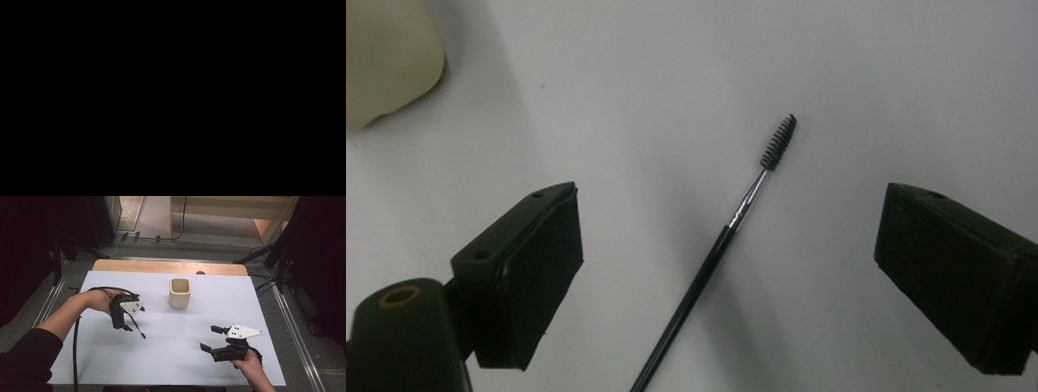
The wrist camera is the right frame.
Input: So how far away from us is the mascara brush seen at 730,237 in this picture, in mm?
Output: About 159 mm.
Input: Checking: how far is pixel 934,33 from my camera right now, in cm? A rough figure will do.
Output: About 16 cm.
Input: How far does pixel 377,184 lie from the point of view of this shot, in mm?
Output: About 185 mm.
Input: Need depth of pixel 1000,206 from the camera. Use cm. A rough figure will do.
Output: About 15 cm.
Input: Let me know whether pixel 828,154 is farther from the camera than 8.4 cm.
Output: Yes.
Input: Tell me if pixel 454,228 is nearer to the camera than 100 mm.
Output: No.
